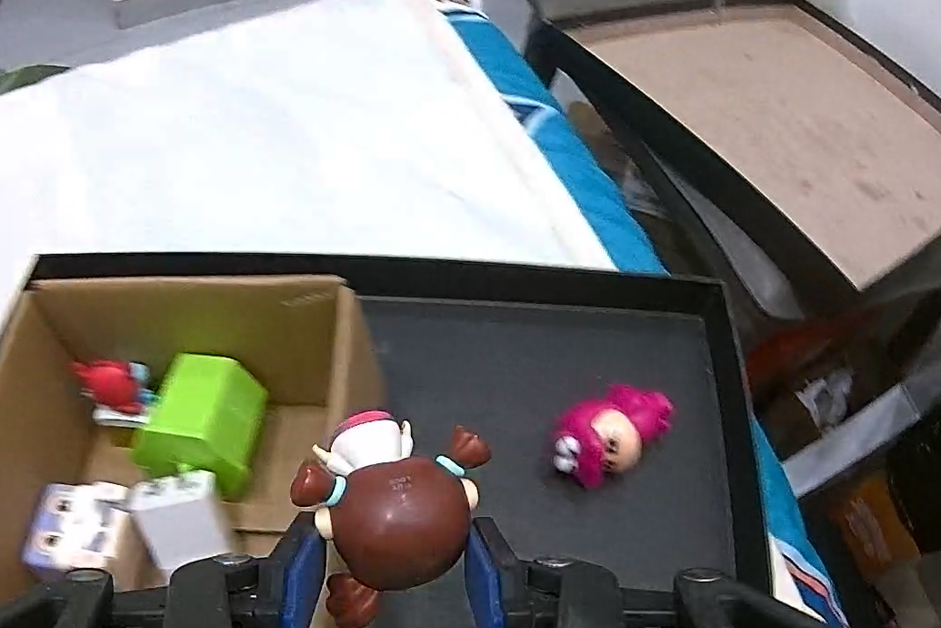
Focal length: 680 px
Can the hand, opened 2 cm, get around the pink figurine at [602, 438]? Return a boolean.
false
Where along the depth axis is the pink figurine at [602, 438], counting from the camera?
around 30.5 cm
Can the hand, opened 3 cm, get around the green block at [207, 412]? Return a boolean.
false
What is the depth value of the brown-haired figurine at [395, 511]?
around 12.6 cm
